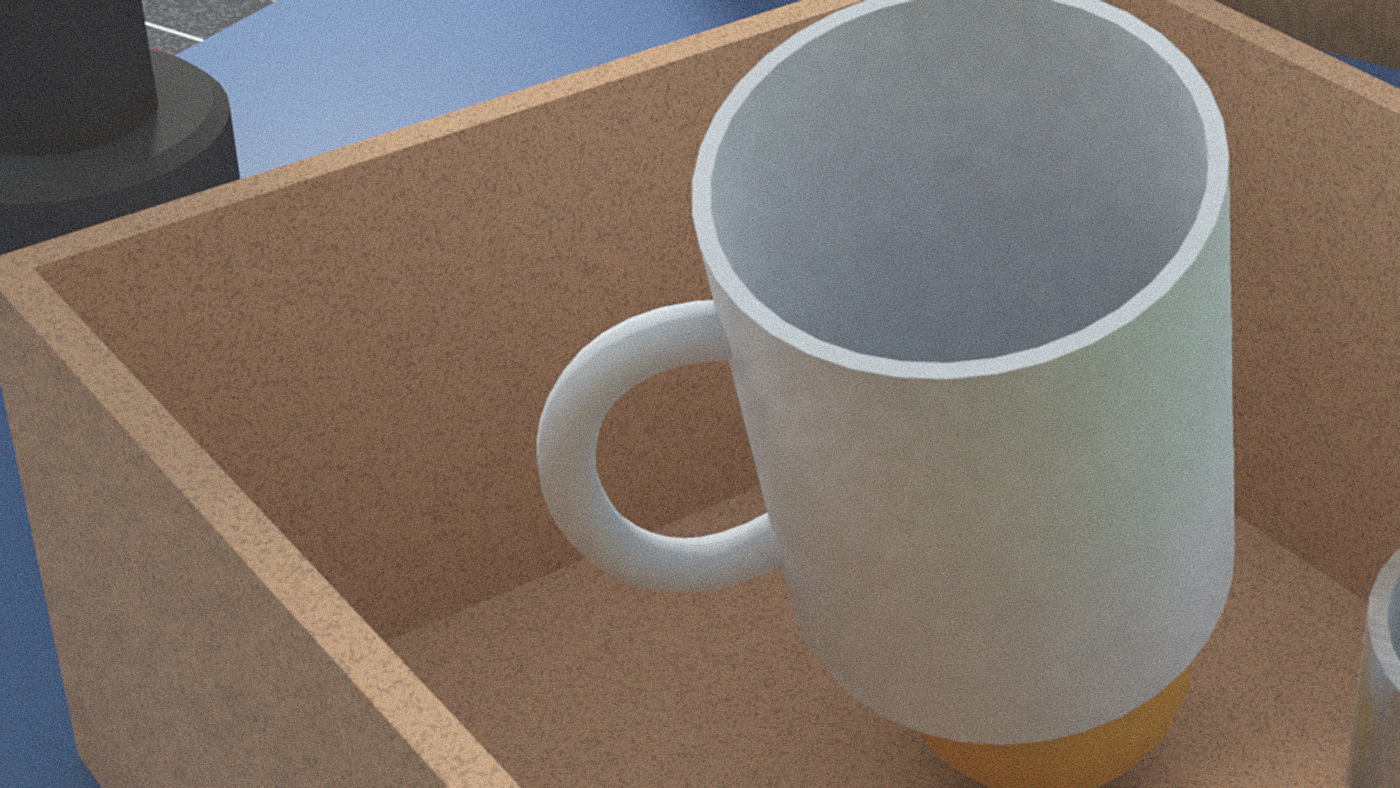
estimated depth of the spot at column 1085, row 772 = 506 mm
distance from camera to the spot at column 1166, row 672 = 474 mm
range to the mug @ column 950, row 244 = 491 mm
